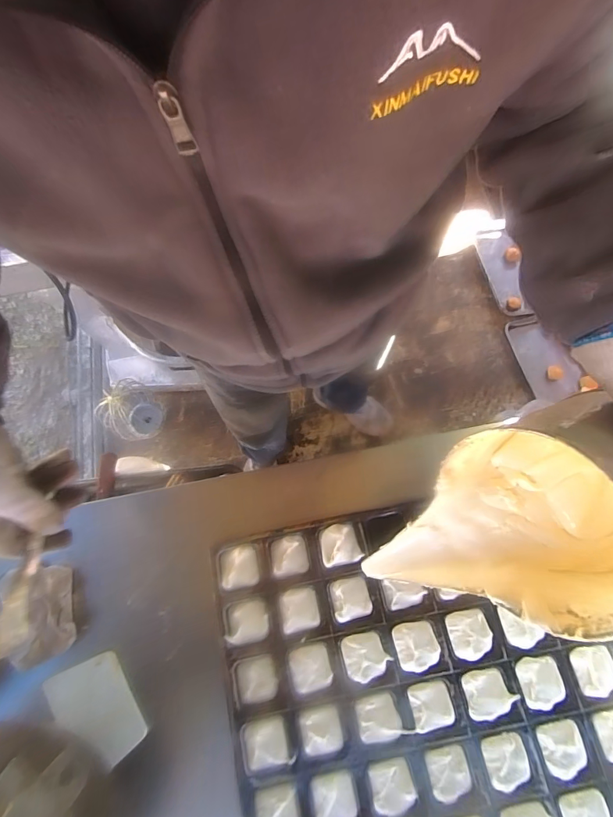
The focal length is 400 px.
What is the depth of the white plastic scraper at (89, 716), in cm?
47.7
